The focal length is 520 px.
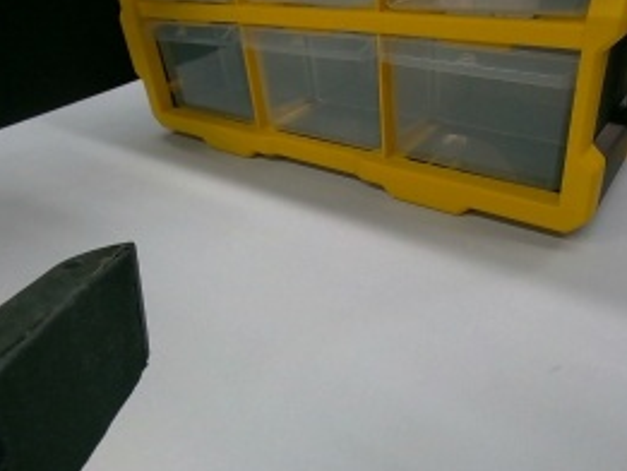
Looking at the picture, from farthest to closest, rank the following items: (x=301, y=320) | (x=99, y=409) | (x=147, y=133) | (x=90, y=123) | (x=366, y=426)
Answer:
1. (x=90, y=123)
2. (x=147, y=133)
3. (x=301, y=320)
4. (x=366, y=426)
5. (x=99, y=409)

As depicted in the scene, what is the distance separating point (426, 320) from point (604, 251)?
0.114 m

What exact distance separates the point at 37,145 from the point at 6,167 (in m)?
0.047

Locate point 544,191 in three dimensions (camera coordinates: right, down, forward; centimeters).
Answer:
(13.5, -2.6, 29.5)

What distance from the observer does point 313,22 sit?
13.20 inches

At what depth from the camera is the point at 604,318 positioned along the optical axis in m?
0.238

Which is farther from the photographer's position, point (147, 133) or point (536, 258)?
point (147, 133)

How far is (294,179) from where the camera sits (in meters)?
0.400

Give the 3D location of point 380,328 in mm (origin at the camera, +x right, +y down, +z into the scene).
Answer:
(34, 46, 257)

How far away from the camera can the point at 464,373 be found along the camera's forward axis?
225 mm

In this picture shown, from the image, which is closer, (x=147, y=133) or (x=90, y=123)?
(x=147, y=133)

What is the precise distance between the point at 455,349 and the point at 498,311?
0.113ft

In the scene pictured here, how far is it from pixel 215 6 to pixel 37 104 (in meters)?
0.993

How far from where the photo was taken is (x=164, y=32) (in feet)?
1.437

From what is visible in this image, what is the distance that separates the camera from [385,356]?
241 mm

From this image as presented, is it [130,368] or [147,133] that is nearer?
[130,368]

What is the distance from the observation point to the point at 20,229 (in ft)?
1.280

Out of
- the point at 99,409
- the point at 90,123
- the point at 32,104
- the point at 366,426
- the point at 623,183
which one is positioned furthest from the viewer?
the point at 32,104

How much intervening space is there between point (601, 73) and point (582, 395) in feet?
0.499

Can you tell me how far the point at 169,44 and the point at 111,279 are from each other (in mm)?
418

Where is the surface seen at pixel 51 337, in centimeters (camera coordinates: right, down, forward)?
(-3.5, 1.4, 7.2)

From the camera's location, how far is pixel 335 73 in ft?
1.168

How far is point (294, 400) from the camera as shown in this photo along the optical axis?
0.228m
